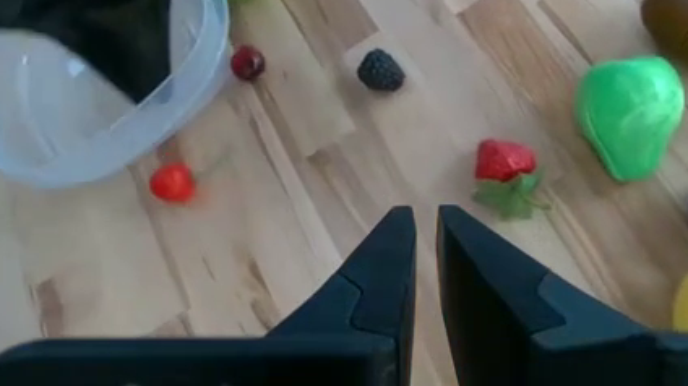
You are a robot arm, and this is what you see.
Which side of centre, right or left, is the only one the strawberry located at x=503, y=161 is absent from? Left
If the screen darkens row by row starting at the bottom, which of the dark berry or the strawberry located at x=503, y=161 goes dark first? The strawberry
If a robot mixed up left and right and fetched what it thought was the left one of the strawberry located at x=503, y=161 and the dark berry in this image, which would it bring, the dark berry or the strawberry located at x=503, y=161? The strawberry
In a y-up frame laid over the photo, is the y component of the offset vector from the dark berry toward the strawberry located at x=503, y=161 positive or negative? Negative
